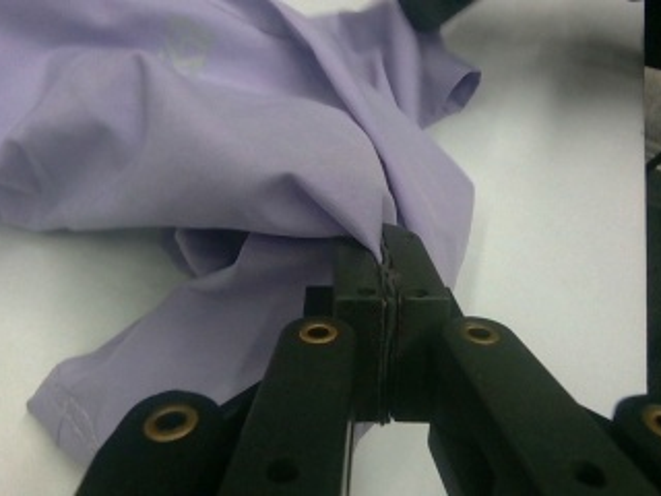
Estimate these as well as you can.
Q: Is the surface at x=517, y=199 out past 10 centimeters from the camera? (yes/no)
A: Yes
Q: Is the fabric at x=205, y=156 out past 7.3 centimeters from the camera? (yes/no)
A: Yes
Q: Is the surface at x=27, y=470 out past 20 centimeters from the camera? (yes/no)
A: No
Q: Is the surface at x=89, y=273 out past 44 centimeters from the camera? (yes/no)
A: No
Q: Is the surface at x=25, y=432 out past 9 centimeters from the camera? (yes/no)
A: Yes
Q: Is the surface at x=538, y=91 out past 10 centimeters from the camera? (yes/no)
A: Yes
